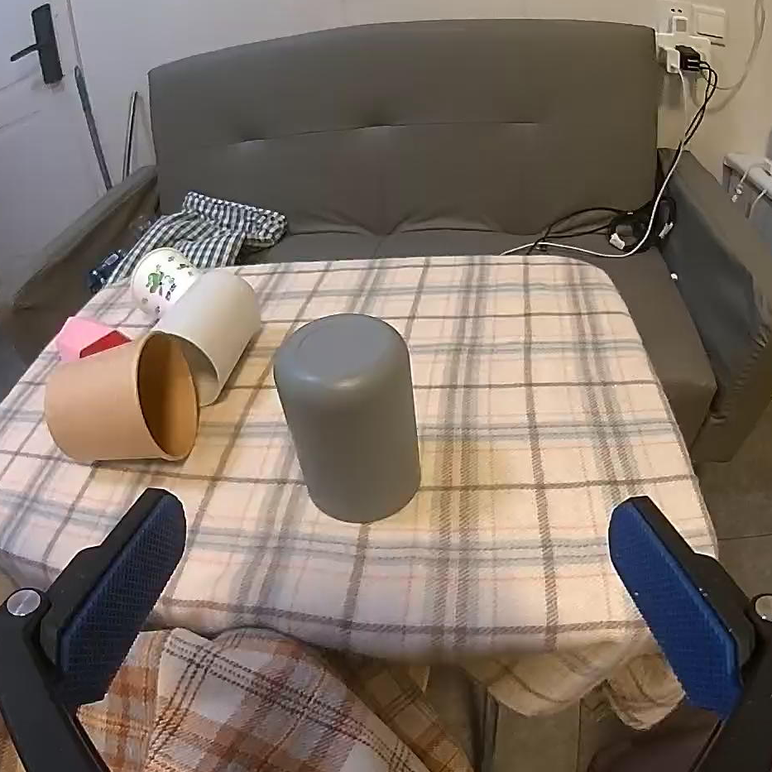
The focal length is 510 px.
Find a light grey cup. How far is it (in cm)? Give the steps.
Location: (342, 369)
Edges: (289, 430), (413, 406)
Apparent size = sqrt((413 - 289)^2 + (430 - 406)^2) = 126 px
Physical size: about 6.3 cm
Distance = focal length * physical size / apparent size = 510 * 6.3 / 126 = 25.5 cm
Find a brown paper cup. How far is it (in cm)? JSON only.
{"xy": [126, 403], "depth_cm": 27.9}
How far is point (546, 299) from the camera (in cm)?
45.1
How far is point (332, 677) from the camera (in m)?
0.19
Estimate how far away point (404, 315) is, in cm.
45.0
